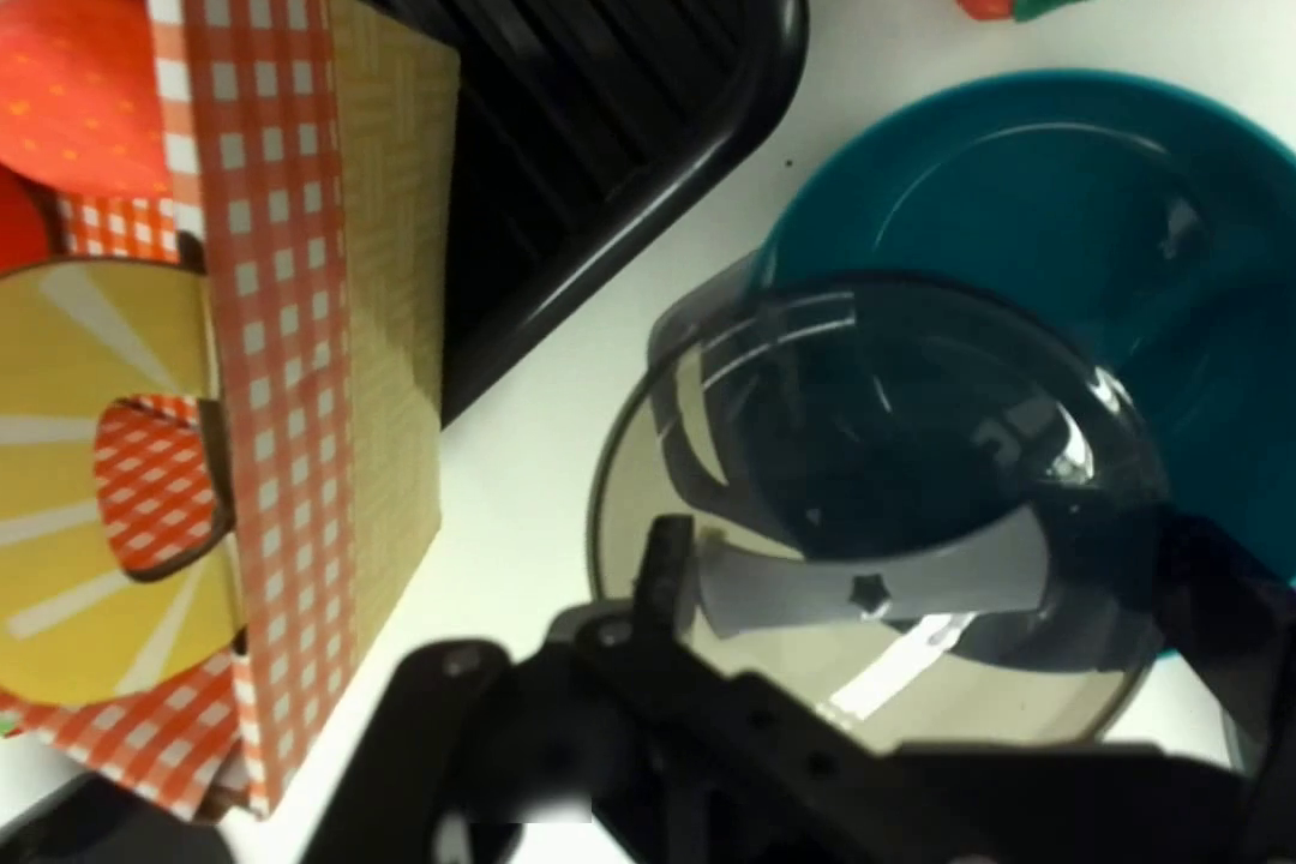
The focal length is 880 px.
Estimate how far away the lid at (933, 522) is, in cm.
16.5
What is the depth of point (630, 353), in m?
0.268
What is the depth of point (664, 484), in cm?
17.4
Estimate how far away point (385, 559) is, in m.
0.237
